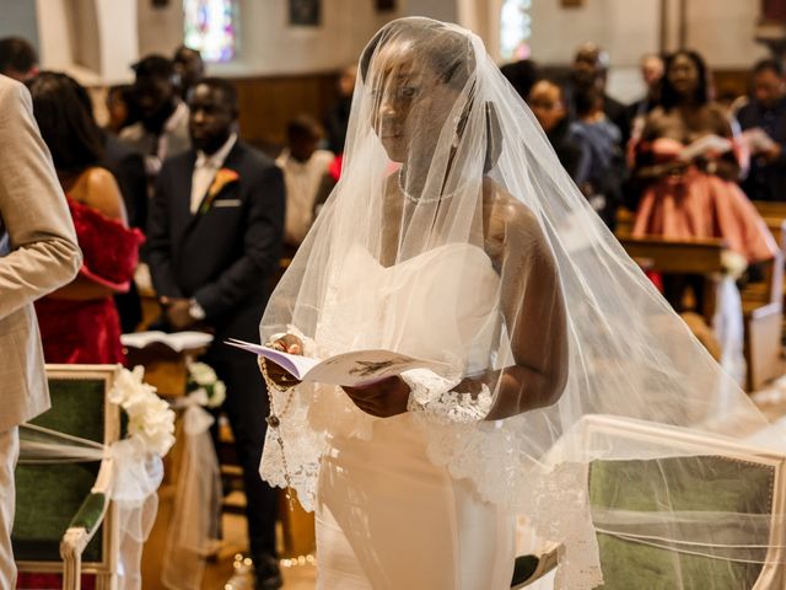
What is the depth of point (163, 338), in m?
4.742
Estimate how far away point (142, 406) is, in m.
3.680
